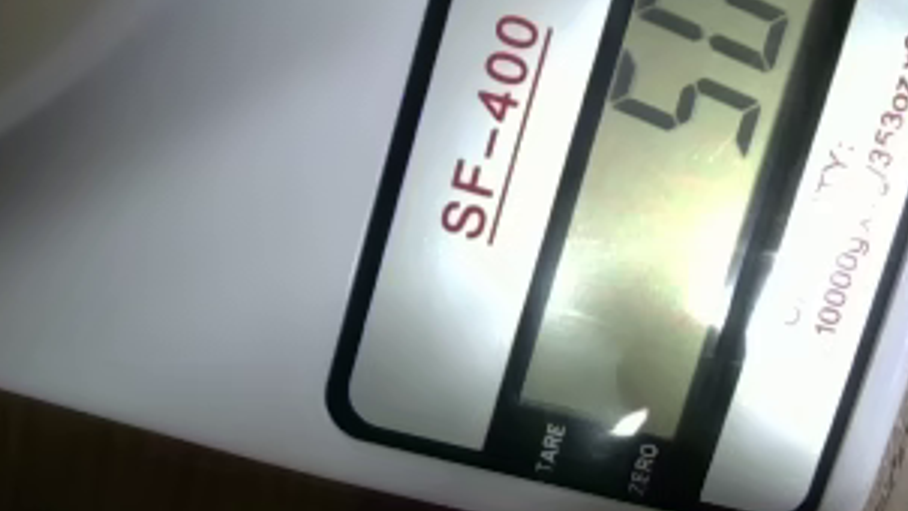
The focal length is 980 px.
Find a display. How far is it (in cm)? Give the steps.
Location: (717, 31)
Edges: (590, 158), (749, 204)
Size in pixels = sqrt((749 - 590)**2 + (204 - 158)**2) = 166 px
Real size ~ 1.8 cm
Distance = focal length * real size / size in pixels = 980 * 1.8 / 166 = 10.6 cm
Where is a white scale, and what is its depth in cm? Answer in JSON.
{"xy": [476, 226], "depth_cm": 9.9}
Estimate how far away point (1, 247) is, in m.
0.10
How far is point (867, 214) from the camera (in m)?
0.10
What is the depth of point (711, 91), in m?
0.10
